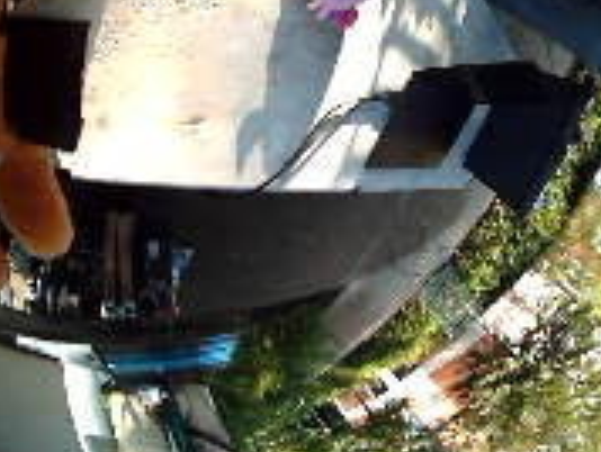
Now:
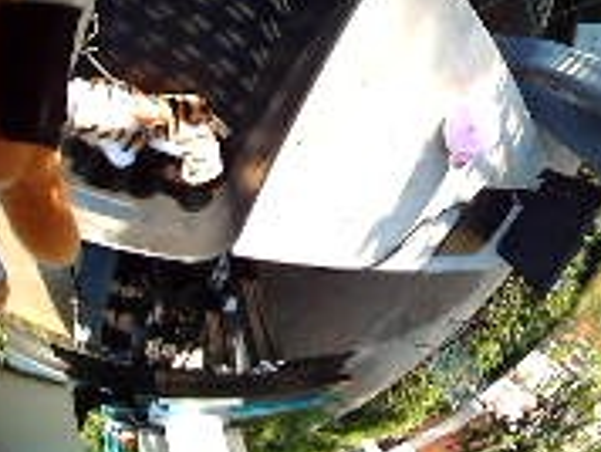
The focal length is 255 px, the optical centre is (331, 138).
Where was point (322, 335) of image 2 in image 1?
[304, 273]
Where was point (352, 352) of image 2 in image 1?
[342, 286]
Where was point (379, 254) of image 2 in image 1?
[271, 168]
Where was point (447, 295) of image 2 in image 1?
[429, 219]
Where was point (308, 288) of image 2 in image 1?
[269, 226]
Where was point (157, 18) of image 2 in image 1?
out of view
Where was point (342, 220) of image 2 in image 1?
[186, 119]
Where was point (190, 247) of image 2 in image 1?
out of view
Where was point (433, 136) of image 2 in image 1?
out of view
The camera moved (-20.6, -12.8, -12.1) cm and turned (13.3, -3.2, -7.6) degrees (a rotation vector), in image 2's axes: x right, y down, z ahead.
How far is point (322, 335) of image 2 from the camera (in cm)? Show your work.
Same point in image 1: (304, 273)
Lens distortion: too large to triangulate
Depth by eye ≈ 157.5 cm
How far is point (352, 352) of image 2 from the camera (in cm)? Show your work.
Same point in image 1: (342, 286)
Lens distortion: too large to triangulate
Depth by eye ≈ 194.1 cm
